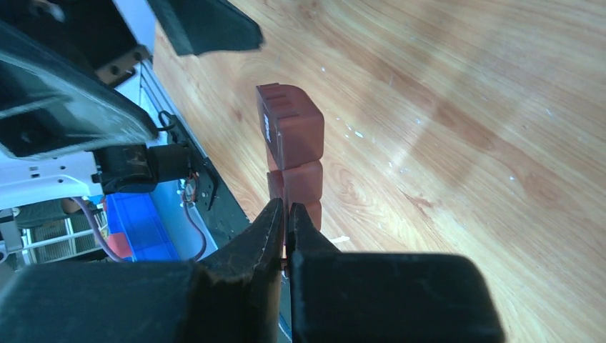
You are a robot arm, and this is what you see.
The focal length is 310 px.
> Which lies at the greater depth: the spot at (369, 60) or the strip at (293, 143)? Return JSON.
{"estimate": "spot at (369, 60)"}
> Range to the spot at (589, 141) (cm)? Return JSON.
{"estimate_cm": 15.2}
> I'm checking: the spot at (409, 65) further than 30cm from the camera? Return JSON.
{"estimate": false}
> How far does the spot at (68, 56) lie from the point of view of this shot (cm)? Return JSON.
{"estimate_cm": 15.8}
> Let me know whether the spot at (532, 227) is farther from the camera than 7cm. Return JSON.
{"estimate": true}
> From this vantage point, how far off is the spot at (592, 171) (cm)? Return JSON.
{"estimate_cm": 15.3}
